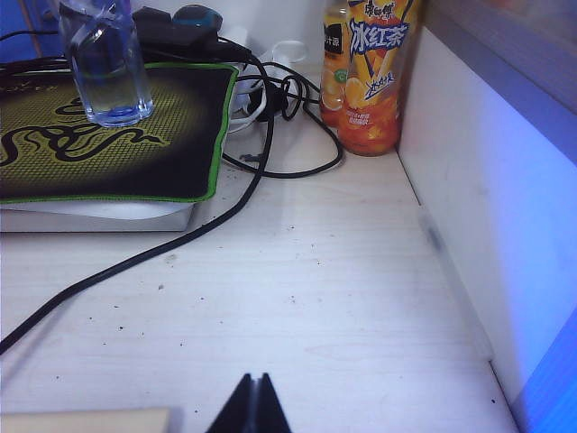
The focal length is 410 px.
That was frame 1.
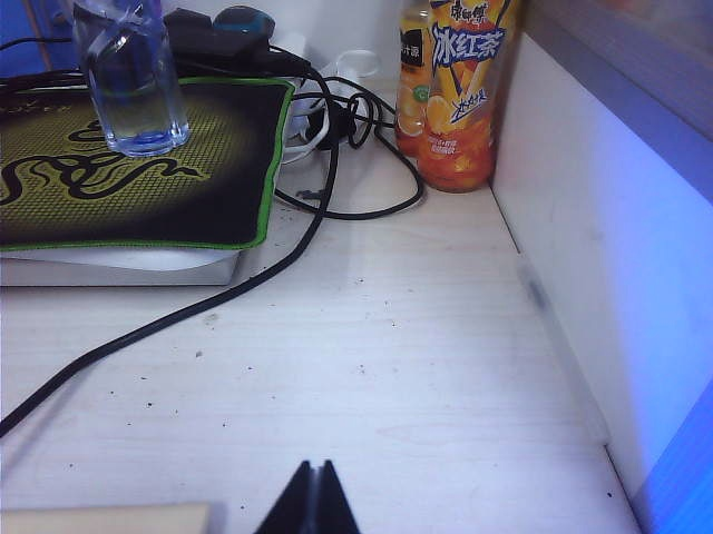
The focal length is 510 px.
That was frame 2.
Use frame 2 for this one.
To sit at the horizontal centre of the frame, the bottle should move right.
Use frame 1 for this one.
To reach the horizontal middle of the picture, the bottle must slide right.
